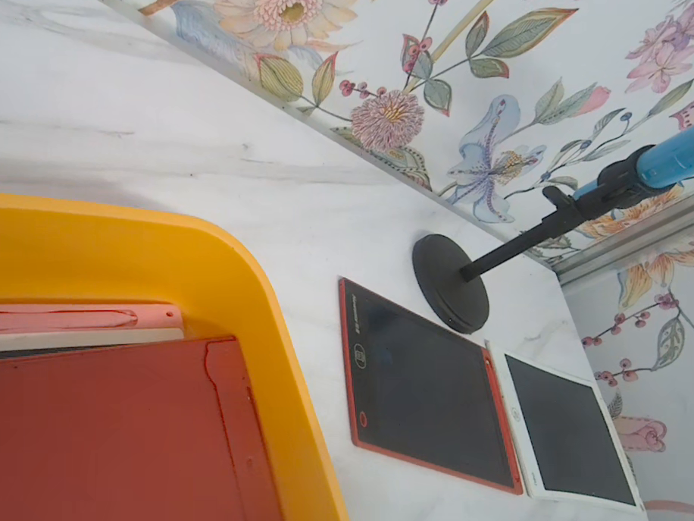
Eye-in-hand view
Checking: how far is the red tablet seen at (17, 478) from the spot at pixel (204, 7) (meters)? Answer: Roughly 0.429 meters in a straight line.
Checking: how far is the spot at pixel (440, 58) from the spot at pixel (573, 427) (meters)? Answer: Roughly 0.425 meters in a straight line.
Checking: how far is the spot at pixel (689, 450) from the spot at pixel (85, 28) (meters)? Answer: Roughly 0.859 meters in a straight line.
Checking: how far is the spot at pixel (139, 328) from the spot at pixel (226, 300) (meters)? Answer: Roughly 0.053 meters in a straight line.
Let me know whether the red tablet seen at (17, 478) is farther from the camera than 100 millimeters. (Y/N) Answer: Y
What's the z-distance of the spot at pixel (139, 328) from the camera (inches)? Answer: Its depth is about 10.8 inches.
